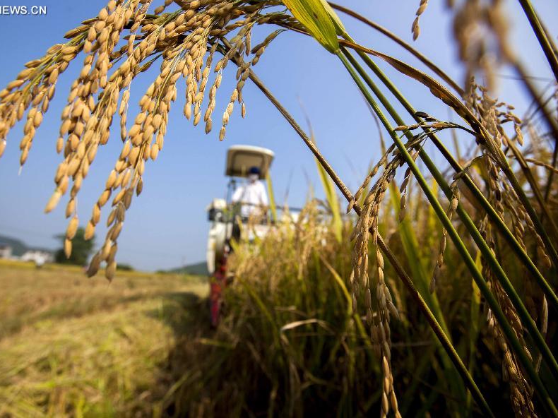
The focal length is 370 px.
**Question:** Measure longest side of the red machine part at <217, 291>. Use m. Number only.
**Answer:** 0.92

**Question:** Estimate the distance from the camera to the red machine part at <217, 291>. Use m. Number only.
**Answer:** 4.57

